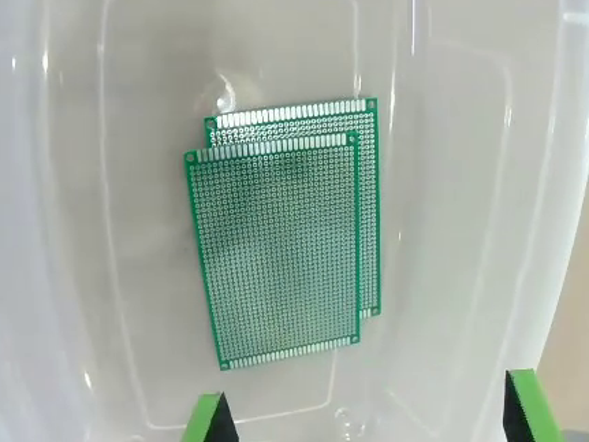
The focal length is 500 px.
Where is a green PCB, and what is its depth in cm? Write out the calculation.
Location: (274, 203)
Edges: (200, 261), (359, 237)
Size in pixels = √((359 − 200)² + (261 − 237)²) = 161 px
Real size ≈ 8.2 cm
Distance from the camera = focal length × real size / size in pixels = 500 × 8.2 / 161 = 25.5 cm
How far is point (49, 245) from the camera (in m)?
0.212
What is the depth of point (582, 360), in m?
0.374
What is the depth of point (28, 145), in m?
0.191
